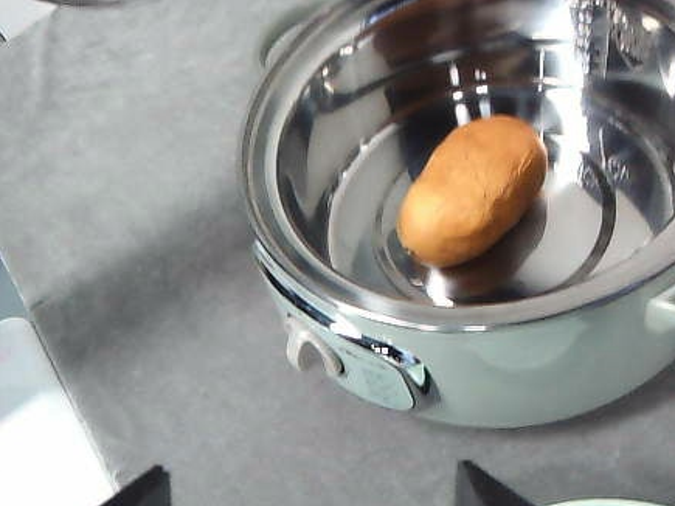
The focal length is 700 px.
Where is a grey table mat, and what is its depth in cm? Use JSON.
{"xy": [190, 339], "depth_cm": 48.3}
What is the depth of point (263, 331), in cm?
46.8
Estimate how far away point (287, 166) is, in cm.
38.0
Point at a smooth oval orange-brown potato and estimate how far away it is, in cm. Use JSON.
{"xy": [470, 188], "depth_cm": 35.3}
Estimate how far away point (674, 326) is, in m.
0.282
